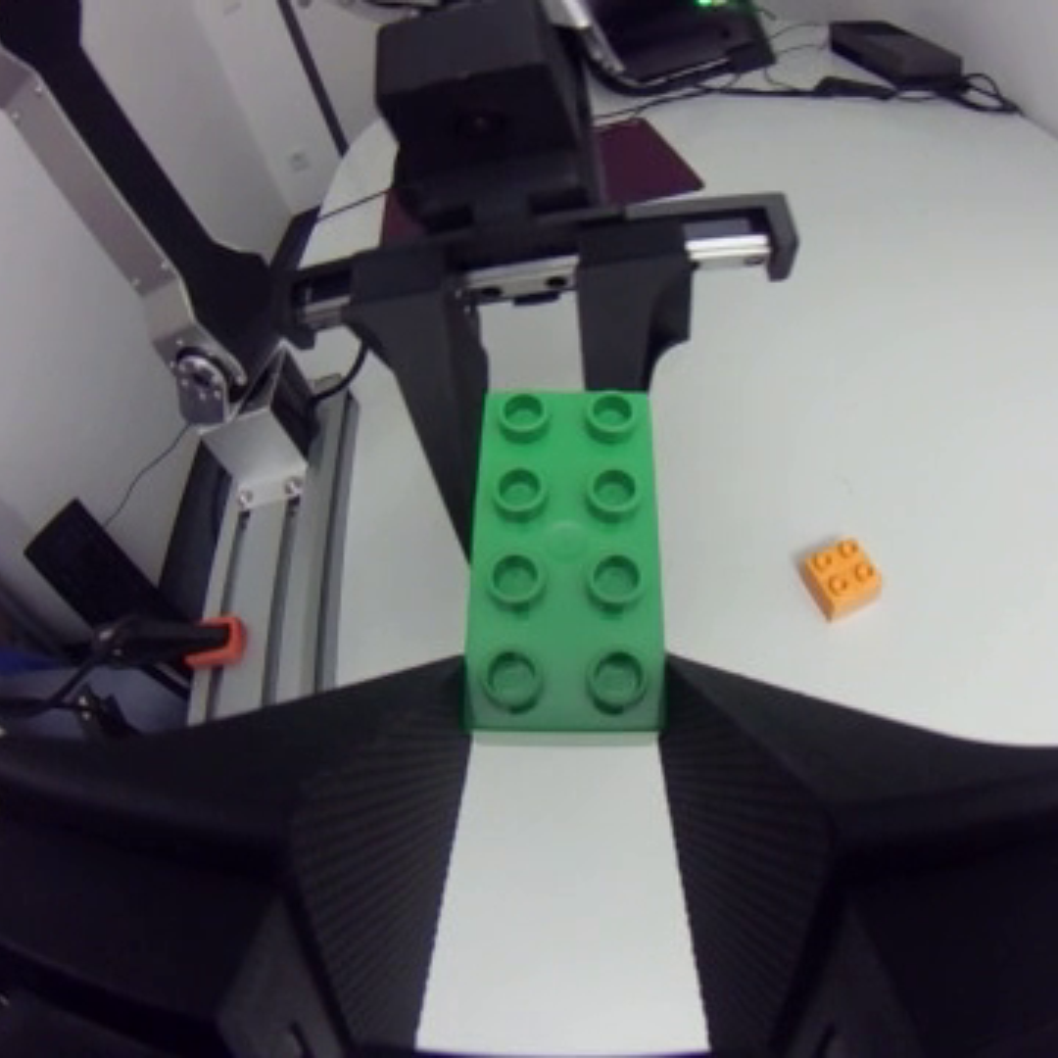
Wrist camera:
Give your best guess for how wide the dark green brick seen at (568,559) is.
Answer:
0.031 metres
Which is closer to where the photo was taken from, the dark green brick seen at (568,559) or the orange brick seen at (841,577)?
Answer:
The dark green brick
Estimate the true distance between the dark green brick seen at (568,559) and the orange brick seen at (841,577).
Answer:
0.245 metres
